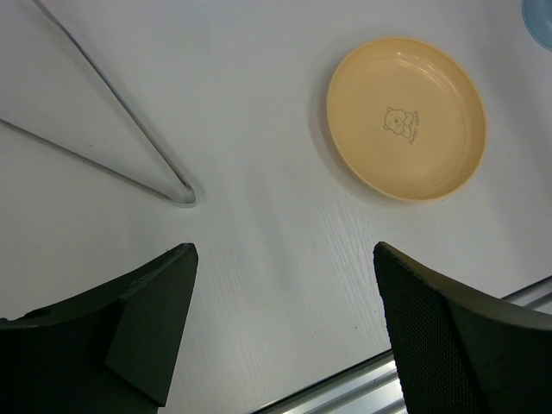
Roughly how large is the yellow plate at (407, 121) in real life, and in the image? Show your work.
Real size ~ 19.7 cm
Edge pixels: (368, 43), (444, 195)
Size in the image = sqrt((444 - 368)**2 + (195 - 43)**2) = 170 px
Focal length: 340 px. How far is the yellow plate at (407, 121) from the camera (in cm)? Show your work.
Distance from the camera = focal length * real size / size in the image = 340 * 19.7 / 170 = 39.4 cm
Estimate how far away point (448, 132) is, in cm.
41.1
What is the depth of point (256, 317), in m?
0.34
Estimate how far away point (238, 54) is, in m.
0.38
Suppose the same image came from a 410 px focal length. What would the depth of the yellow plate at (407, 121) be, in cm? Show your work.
Distance from the camera = focal length * real size / size in the image = 410 * 19.7 / 170 = 47.5 cm
